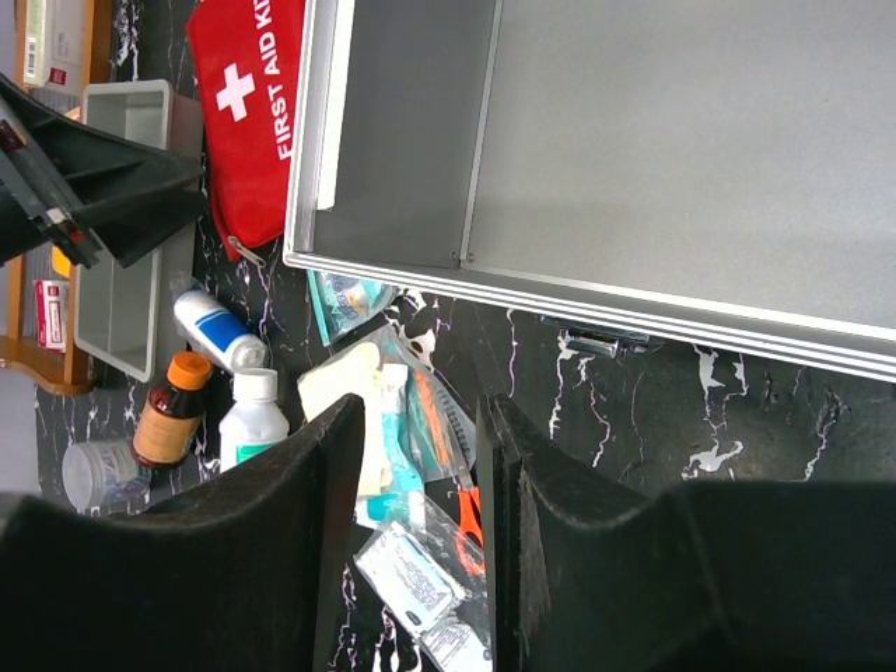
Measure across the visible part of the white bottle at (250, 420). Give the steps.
Real span: about 4.2 cm
Edges: (221, 421), (286, 419)
Span in pixels = sqrt((286 - 221)^2 + (421 - 419)^2) = 65 px
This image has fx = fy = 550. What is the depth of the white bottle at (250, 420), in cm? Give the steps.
Distance = focal length * real span / span in pixels = 550 * 4.2 / 65 = 35.5 cm
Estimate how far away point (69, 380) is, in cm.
54.7
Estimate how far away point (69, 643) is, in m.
0.04
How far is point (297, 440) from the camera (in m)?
0.10
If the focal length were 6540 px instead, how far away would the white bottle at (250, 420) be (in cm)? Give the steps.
Distance = focal length * real span / span in pixels = 6540 * 4.2 / 65 = 422.6 cm
